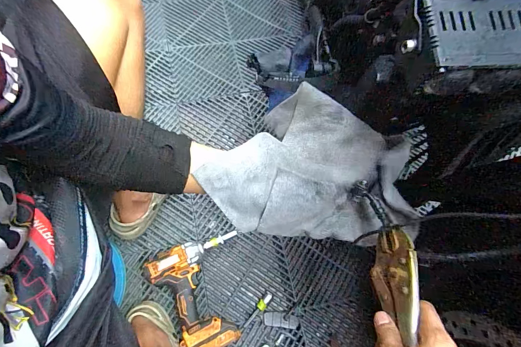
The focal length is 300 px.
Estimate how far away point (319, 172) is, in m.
0.38
